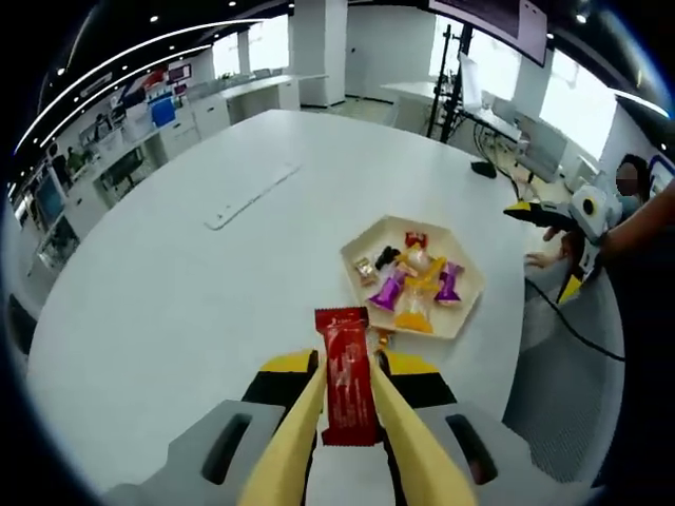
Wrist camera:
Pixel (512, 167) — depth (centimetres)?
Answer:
Roughly 239.2 cm from the viewpoint.
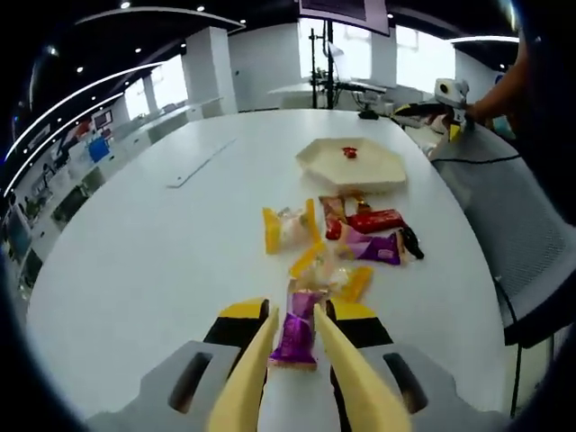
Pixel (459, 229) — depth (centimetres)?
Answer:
Roughly 21.9 cm from the viewpoint.
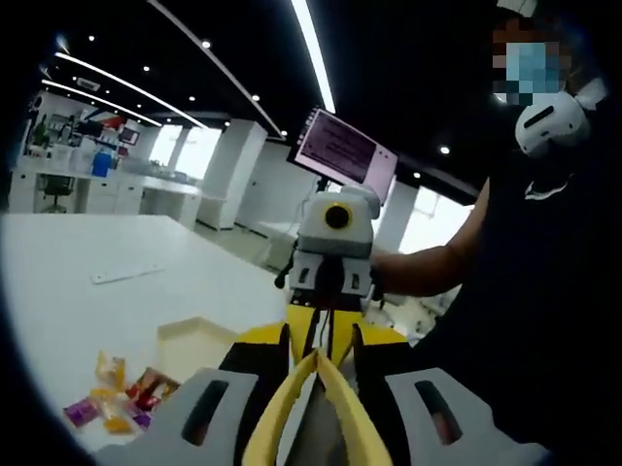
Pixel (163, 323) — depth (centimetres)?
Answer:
Roughly 33.6 cm from the viewpoint.
